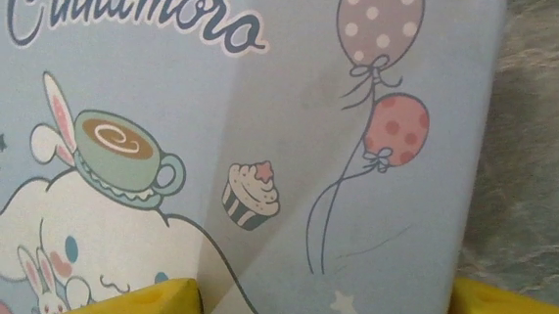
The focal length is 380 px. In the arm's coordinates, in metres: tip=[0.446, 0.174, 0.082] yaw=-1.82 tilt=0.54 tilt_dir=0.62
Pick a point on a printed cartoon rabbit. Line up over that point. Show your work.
Printed cartoon rabbit: pixel (51, 304)
Going straight down, the gripper lands at: (318, 296)
Gap right in the image ≈ -0.079 m
Gap up in the image ≈ -0.013 m
Image right, in the arm's axes = (cos(yaw), sin(yaw)) = (cos(-1.82), sin(-1.82)) = (-0.247, -0.969)
Image up, in the arm's axes = (-sin(yaw), cos(yaw)) = (0.969, -0.247)
Move = gap right × image right + gap up × image up = -0.079 × (-0.247, -0.969) + (-0.013) × (0.969, -0.247) = (0.007, 0.080) m
Target = tip + move = (0.446, 0.174) + (0.007, 0.080) = (0.453, 0.254) m
Length of the move = √(0.007² + 0.080²) = 0.080 m
Lined up before moving (within 0.02 m)? 0.080 ≥ 0.02, so no
